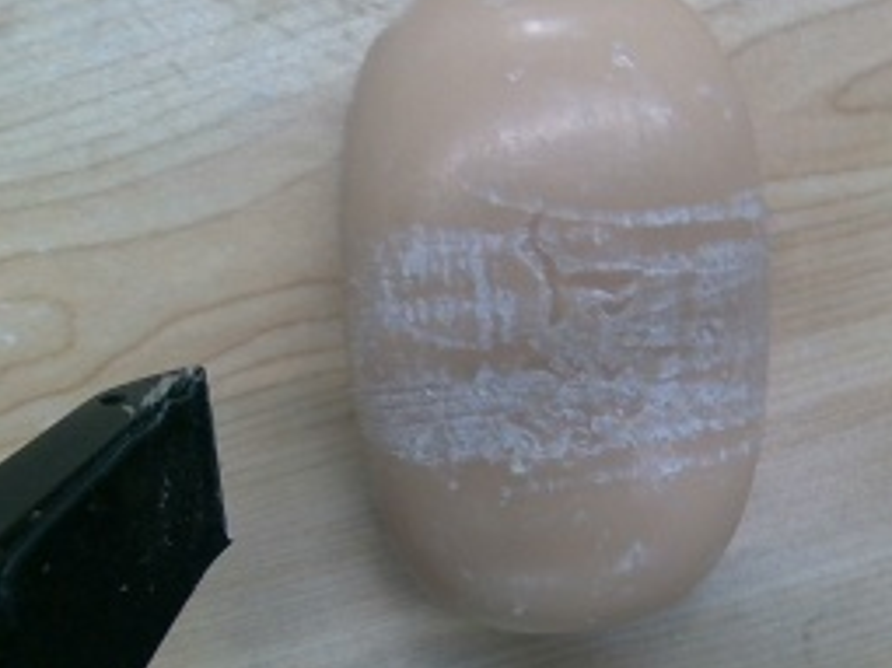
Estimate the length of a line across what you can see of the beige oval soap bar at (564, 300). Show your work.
Physical size ~ 5.4 cm
Opposite edges: (348, 300), (764, 300)
Size in pixels = 764 - 348 = 416 px
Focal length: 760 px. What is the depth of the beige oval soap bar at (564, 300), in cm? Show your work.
Depth = focal length * physical size / size in pixels = 760 * 5.4 / 416 = 9.9 cm
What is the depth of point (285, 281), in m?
0.116
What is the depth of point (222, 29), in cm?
10.8
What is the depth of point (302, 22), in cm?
10.8
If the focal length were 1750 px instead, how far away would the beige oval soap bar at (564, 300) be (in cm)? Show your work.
Depth = focal length * physical size / size in pixels = 1750 * 5.4 / 416 = 22.7 cm
